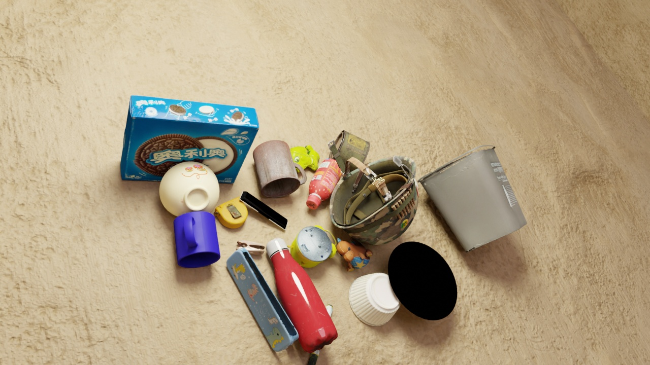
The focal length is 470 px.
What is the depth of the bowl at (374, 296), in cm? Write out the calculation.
Edges: (374, 272), (374, 326)
Real size ≈ 11.6 cm
Size in the image = 326 − 272 = 54 px
Distance = focal length × real size / size in the image = 470 × 11.6 / 54 = 101.0 cm
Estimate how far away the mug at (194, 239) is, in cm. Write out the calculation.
Edges: (196, 211), (196, 267)
Real size ≈ 10.7 cm
Size in the image = 267 − 211 = 56 px
Distance = focal length × real size / size in the image = 470 × 10.7 / 56 = 89.8 cm
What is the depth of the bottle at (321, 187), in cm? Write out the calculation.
Edges: (335, 160), (308, 207)
Real size ≈ 13.2 cm
Size in the image = √((335 − 308)² + (207 − 160)²) = 54 px
Distance = focal length × real size / size in the image = 470 × 13.2 / 54 = 114.9 cm
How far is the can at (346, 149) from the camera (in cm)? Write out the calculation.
Edges: (338, 165), (369, 142)
Real size ≈ 9.9 cm
Size in the image = √((369 − 338)² + (165 − 142)²) = 39 px
Distance = focal length × real size / size in the image = 470 × 9.9 / 39 = 119.3 cm
